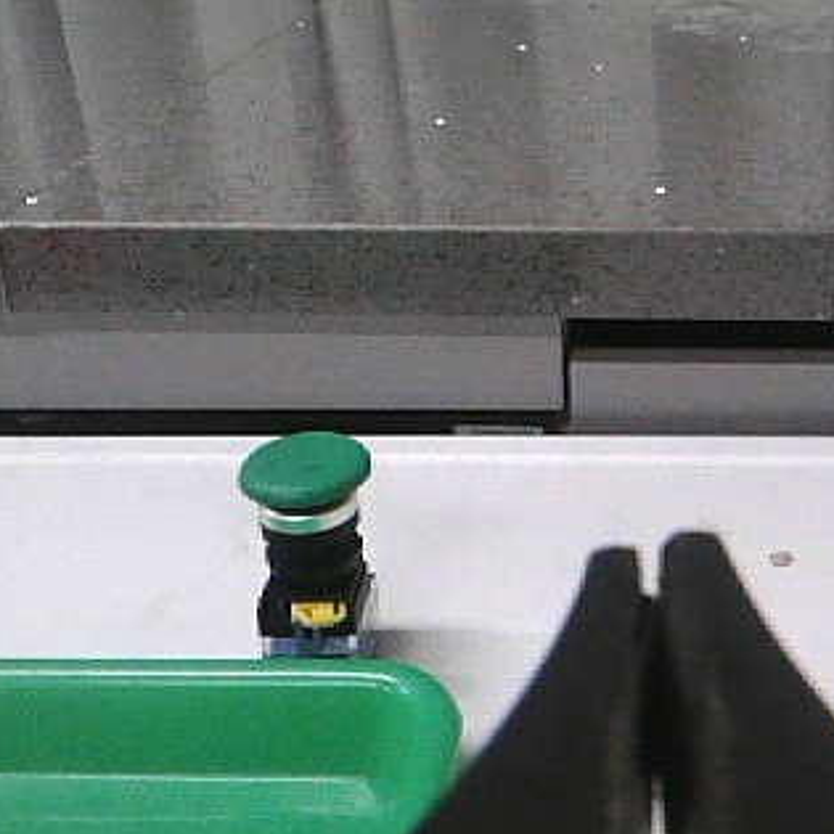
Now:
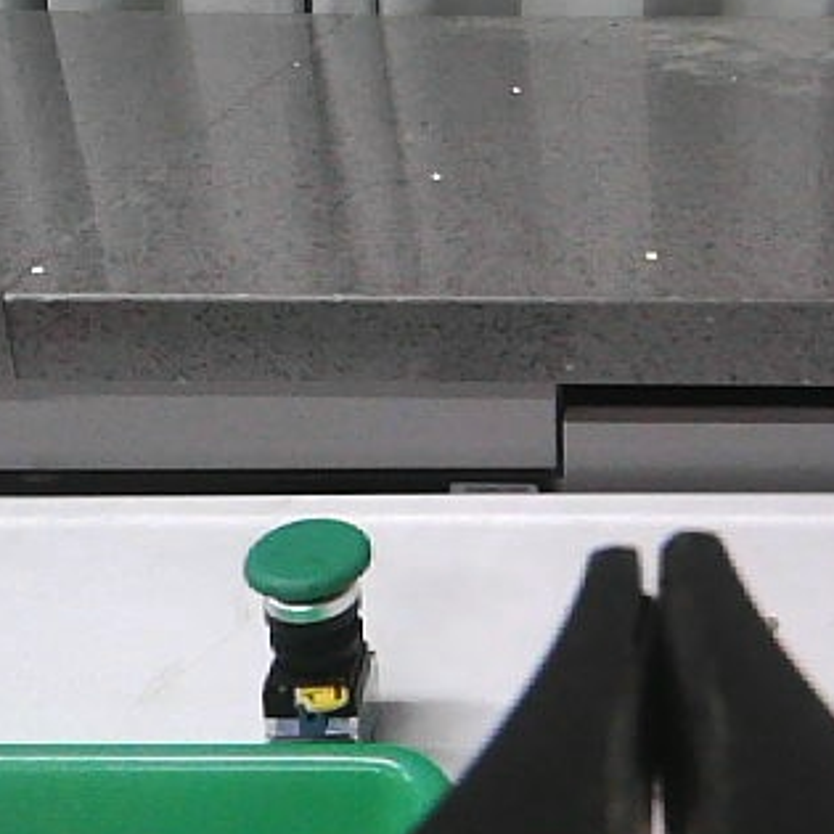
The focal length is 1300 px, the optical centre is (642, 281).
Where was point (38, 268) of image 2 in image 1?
[33, 199]
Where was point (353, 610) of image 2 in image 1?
[352, 524]
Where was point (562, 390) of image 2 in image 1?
[569, 326]
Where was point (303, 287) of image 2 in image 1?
[303, 217]
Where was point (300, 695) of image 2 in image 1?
[296, 610]
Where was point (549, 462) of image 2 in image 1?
[555, 404]
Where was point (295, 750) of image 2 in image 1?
[291, 666]
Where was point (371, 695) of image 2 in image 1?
[371, 619]
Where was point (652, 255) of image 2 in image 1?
[661, 190]
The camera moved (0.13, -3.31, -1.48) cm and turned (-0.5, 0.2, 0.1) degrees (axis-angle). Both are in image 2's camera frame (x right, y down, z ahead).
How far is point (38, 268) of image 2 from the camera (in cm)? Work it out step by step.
In image 1: (33, 199)
Lens distortion: small
Corrected for the turn = (33, 199) rotated by (0.5, -0.2, -0.1) degrees = (27, 189)
Parallax in y = 189 - 268 = -79 px
Pixels from centre = 189 - 281 = -92 px
Depth = (focal length · move down - pixels from centre · move ahead) / parallax = (1300 · (-3.31) - (-92) · (-1.48)) / (-79) = (-4303 - 136.16) / (-79) = -4439.16 / (-79) = 56.2 cm
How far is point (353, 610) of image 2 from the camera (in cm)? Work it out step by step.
In image 1: (352, 524)
Lens distortion: small
Corrected for the turn = (352, 524) rotated by (0.5, -0.2, -0.1) degrees = (348, 513)
Parallax in y = 513 - 610 = -97 px
Pixels from centre = 513 - 281 = 232 px
Depth = (focal length · move down - pixels from centre · move ahead) / parallax = (1300 · (-3.31) - 232 · (-1.48)) / (-97) = (-4303 - (-343.36)) / (-97) = -3959.64 / (-97) = 40.8 cm
